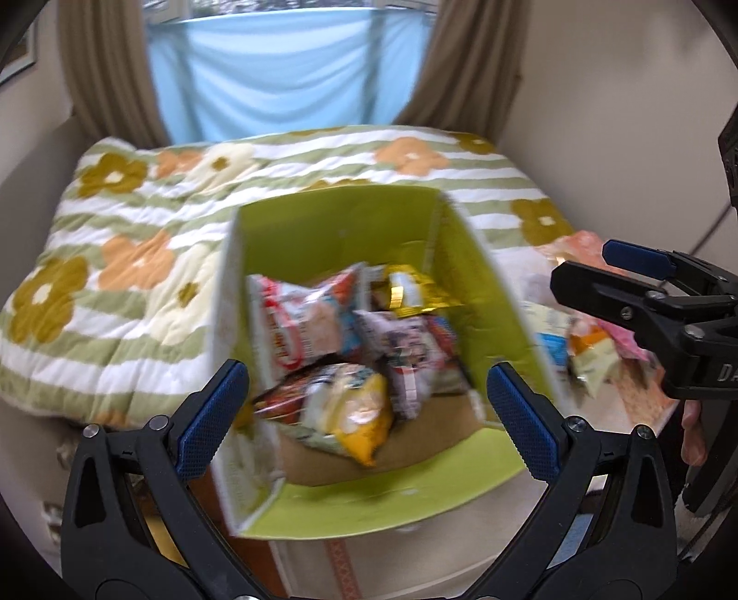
camera depth of the spot at pixel (274, 399)	20cm
the spot at pixel (263, 482) → the spot at pixel (438, 191) length	35cm
depth separation the spot at pixel (222, 447) to the spot at pixel (527, 211)	69cm
deeper of the spot at pixel (438, 191) and the spot at pixel (185, 345)	the spot at pixel (185, 345)
range offset the spot at pixel (175, 315) behind the spot at pixel (263, 482)	33cm
line length the spot at pixel (185, 345) to the spot at pixel (274, 399)	40cm
